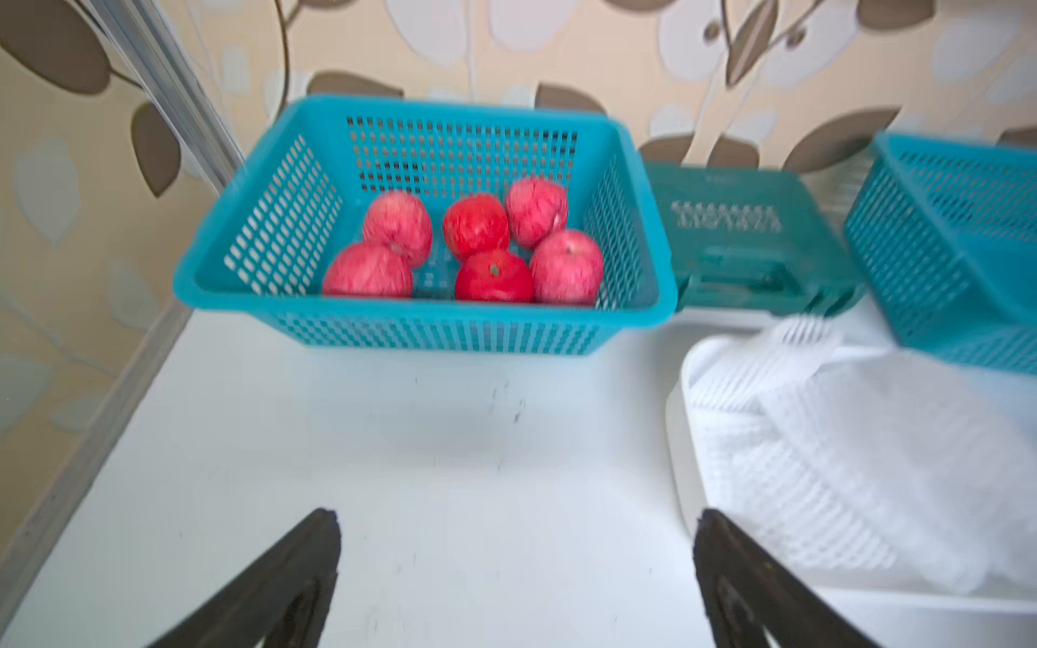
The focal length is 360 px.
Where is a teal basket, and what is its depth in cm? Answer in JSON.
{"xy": [427, 309], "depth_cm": 24.2}
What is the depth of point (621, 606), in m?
0.245
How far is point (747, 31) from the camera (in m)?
0.365
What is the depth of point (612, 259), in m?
0.348
